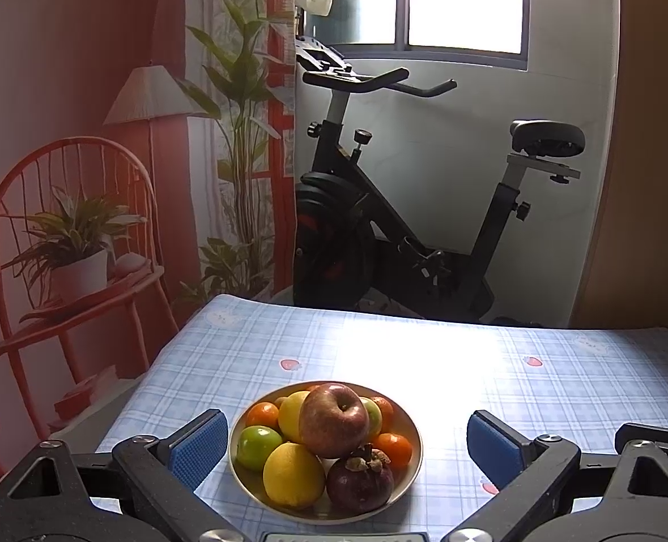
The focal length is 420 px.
Input: How far back from the lens is the red apple near (335, 418)?
A) 21.7 cm
B) 33.3 cm
Output: B
Input: From the camera's viewpoint, is the shallow metal bowl near (414, 458) closer in than the table near (581, 373)?
A) No
B) Yes
Output: B
Input: Less than 200 cm from the camera: is that where the spot at pixel (566, 233) is?
A) Yes
B) No
Output: A
Input: Which object, the exercise bike near (384, 215) or the dark purple mangosteen near (360, 484), has more distance to the camera?
A) the exercise bike
B) the dark purple mangosteen
Output: A
Input: Estimate the true distance between the dark purple mangosteen near (360, 484) and the shallow metal bowl near (414, 458).
A) 8.2 cm
B) 15.3 cm
C) 4.4 cm
Output: A
Input: Give me the range from the camera to the spot at pixel (239, 327).
A) 14.3 cm
B) 63.9 cm
C) 30.2 cm
D) 135.1 cm
Output: B
